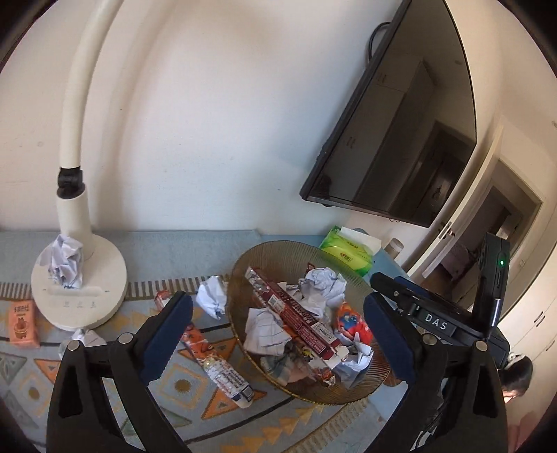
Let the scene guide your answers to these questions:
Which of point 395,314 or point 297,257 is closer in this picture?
point 395,314

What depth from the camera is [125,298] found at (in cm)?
22.0

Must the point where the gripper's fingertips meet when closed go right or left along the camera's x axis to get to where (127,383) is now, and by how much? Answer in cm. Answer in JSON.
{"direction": "left", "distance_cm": 4.5}

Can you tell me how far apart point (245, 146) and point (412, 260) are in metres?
1.890

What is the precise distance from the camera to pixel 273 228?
48.8 cm

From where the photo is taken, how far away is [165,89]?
0.199 meters

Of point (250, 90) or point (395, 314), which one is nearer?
point (395, 314)

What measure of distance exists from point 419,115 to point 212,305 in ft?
1.578

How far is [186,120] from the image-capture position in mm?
244

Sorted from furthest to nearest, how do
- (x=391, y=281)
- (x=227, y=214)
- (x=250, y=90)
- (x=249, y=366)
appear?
1. (x=227, y=214)
2. (x=250, y=90)
3. (x=249, y=366)
4. (x=391, y=281)

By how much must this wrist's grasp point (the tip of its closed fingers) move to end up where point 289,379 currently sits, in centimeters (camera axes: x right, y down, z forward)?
(1.4, 12.1, 5.7)

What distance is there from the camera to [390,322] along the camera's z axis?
0.076 meters

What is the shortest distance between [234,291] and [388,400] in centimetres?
32.8

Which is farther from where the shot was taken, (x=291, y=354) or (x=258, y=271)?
(x=258, y=271)

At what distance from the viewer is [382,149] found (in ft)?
1.041

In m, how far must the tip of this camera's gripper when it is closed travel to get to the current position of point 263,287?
0.146

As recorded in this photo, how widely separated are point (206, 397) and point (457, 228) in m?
1.957

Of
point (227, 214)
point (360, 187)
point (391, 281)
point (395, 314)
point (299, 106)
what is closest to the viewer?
point (395, 314)

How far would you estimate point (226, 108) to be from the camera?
0.850ft

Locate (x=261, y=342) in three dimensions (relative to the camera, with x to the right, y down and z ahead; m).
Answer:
(-0.015, 0.115, 0.203)

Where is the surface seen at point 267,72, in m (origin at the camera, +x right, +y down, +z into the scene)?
(-0.012, -0.230, 0.245)

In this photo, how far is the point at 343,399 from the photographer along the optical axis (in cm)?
17.7

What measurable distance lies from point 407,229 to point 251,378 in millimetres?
1137

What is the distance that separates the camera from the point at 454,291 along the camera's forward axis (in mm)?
3065

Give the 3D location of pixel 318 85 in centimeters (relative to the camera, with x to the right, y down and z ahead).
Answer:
(7.0, -24.6, 29.2)

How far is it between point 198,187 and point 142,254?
0.462 ft

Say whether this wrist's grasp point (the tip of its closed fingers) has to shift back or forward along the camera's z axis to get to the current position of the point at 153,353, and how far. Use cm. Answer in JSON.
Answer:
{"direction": "back", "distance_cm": 6.8}
